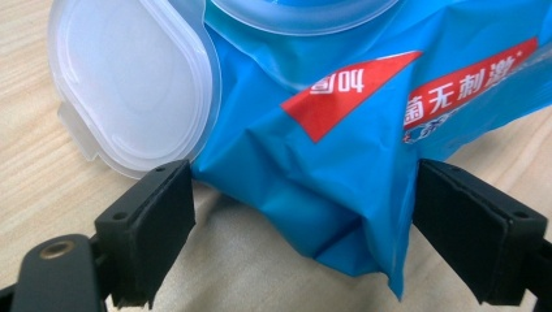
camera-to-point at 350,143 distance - 0.071 m
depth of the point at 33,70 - 0.141 m
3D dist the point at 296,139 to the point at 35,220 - 0.108 m
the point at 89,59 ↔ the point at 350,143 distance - 0.112 m
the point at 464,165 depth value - 0.120 m
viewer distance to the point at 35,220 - 0.108 m
